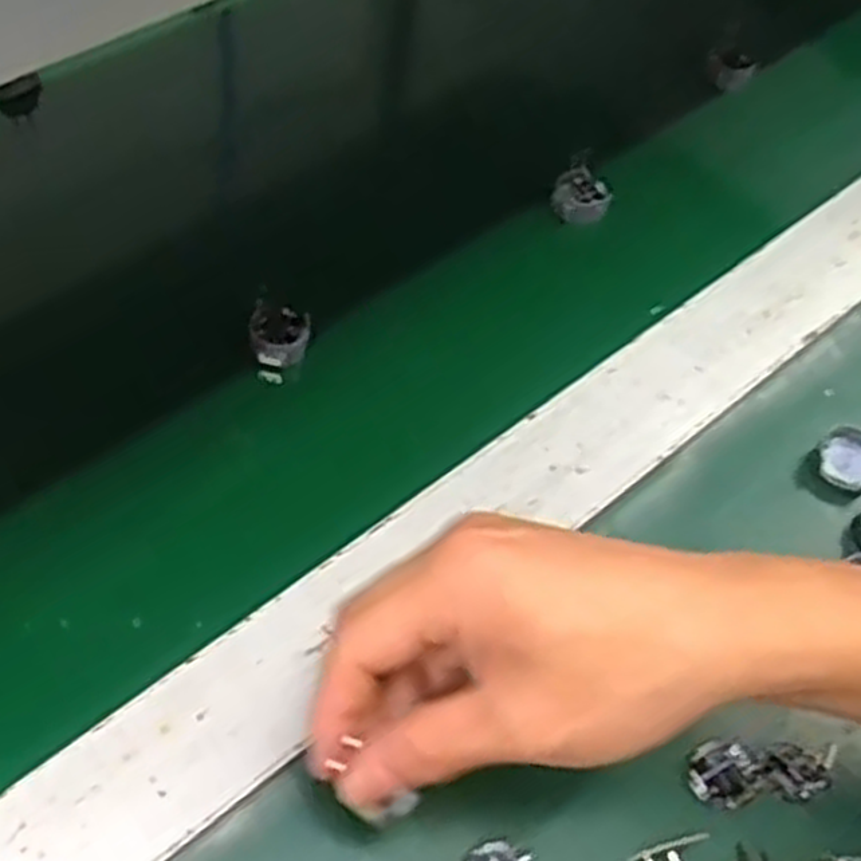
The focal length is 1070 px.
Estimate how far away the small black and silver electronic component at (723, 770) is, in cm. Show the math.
Endpoints: (686, 774), (760, 774)
True span ≈ 2.5 cm
Span in pixels = 760 − 686 = 74 px
Depth = focal length × true span ÷ span in pixels = 1070 × 2.5 ÷ 74 = 36.1 cm
